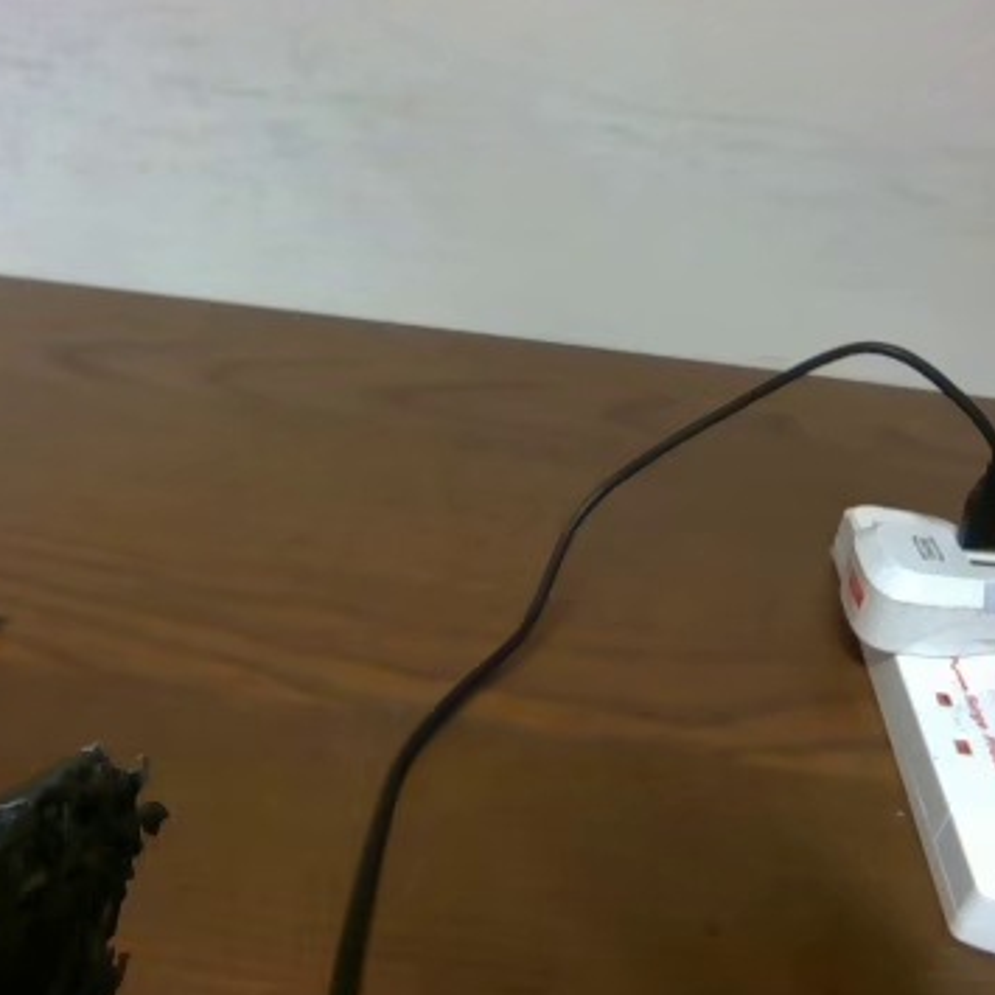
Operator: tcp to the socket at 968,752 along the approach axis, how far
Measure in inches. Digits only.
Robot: 6.4
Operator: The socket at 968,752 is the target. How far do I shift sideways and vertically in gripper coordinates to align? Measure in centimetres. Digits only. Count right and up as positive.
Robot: (13.2, -12.9)
